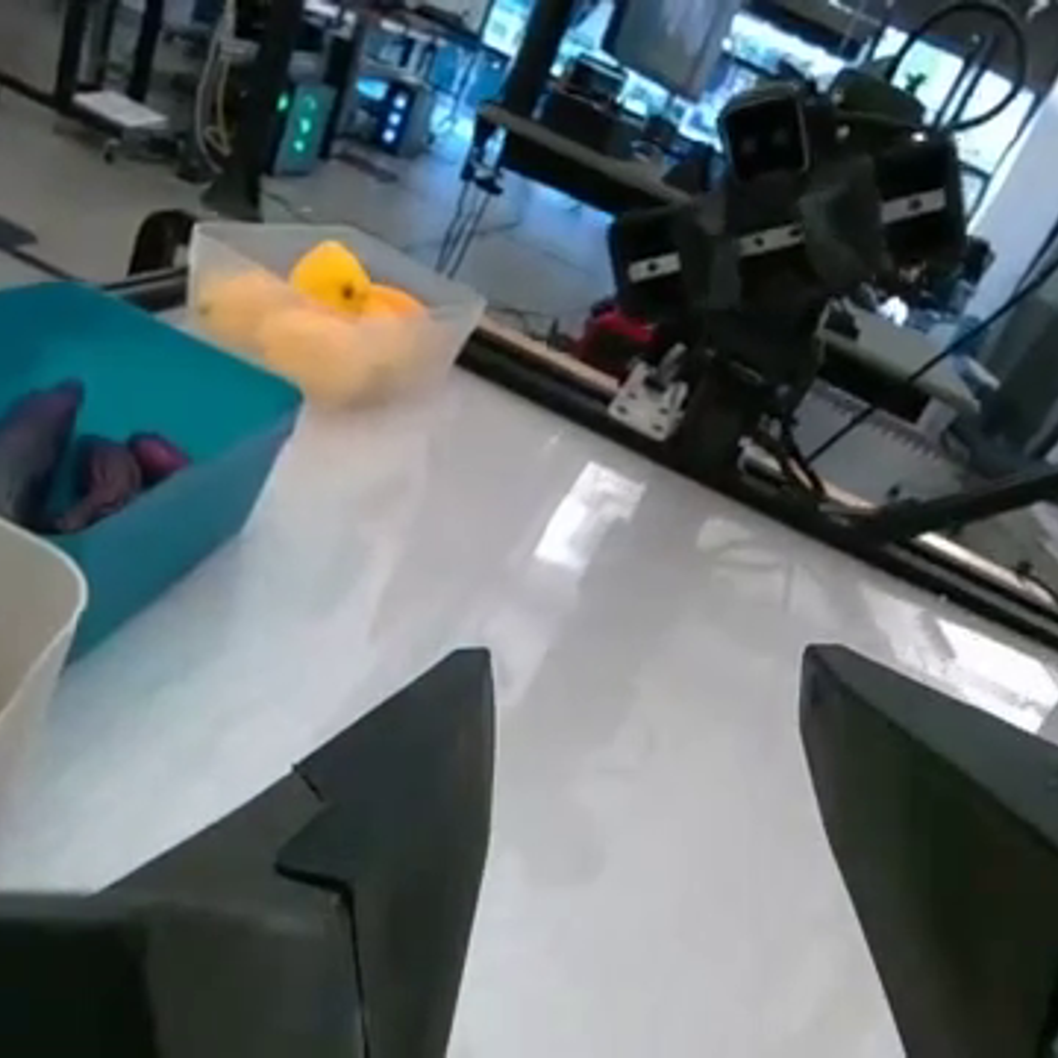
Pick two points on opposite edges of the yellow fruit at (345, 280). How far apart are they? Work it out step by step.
Real span ≈ 4.7 cm
Edges: (301, 259), (370, 293)
Span in the image = √((370 - 301)² + (293 - 259)²) = 77 px
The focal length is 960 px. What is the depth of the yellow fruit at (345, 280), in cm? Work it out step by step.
Distance from the camera = focal length × real span / span in the image = 960 × 4.7 / 77 = 58.6 cm
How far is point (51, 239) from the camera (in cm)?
296.4
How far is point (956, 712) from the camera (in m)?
0.085
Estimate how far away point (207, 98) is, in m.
3.864
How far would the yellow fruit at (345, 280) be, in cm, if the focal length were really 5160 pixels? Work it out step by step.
Distance from the camera = focal length × real span / span in the image = 5160 × 4.7 / 77 = 315.0 cm
